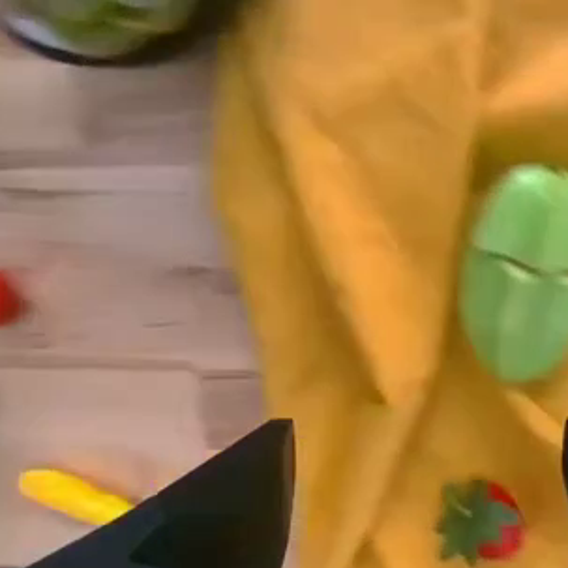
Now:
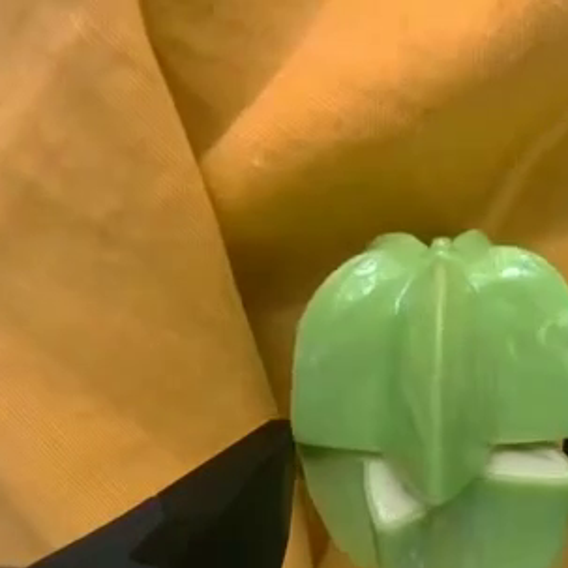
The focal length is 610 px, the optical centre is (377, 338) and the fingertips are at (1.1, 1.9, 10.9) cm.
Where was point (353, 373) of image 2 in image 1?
[509, 220]
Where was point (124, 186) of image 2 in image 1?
[446, 100]
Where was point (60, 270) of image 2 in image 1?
[392, 132]
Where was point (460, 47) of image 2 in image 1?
out of view
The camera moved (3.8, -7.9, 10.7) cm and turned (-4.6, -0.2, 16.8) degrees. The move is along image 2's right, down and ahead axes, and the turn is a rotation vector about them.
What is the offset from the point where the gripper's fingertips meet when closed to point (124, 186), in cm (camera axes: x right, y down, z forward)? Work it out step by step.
In image 1: (446, 100)
Lens distortion: small
With the camera's turn undone = (446, 100) rotated by (4.6, 0.2, -16.8) degrees = (369, 32)
Disparity in x = 369 - 124 = 245 px
Pixels from centre = 369 - 377 = -8 px
Depth = (focal length * move right - pixels from centre * move ahead) / disparity = (610 * 3.8 - (-8) * 10.7) / 245 = (2318 - (-85.6)) / 245 = 2403.6 / 245 = 9.8 cm
Right of the camera = (x - centre x) * depth / focal length = (124 - 377) * 9.8 / 610 = -4.1 cm
Down from the camera = (y - centre y) * depth / focal length = (186 - 338) * 9.8 / 610 = -2.4 cm
Offset = (right, down, depth) - fingertips = (-4.1, -2.4, 9.8) - (1.1, 1.9, 10.9) = (-5.2, -4.3, -1.1) cm
If I closed now, would that point be between the fingertips? no
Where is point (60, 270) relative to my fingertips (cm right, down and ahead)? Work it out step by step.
In image 1: (392, 132)
Lens distortion: small
With the camera's turn undone = (392, 132) rotated by (4.6, 0.2, -16.8) degrees = (325, 81)
Disparity in x = 325 - 60 = 265 px
Pixels from centre = 325 - 377 = -52 px
Depth = (focal length * move right - pixels from centre * move ahead) / disparity = (610 * 3.8 - (-52) * 10.7) / 265 = (2318 - (-556.4)) / 265 = 2874.4 / 265 = 10.8 cm
Right of the camera = (x - centre x) * depth / focal length = (60 - 377) * 10.8 / 610 = -5.6 cm
Down from the camera = (y - centre y) * depth / focal length = (270 - 338) * 10.8 / 610 = -1.2 cm
Offset = (right, down, depth) - fingertips = (-5.6, -1.2, 10.8) - (1.1, 1.9, 10.9) = (-6.7, -3.1, -0.1) cm
If I closed now, would that point be between the fingertips? no
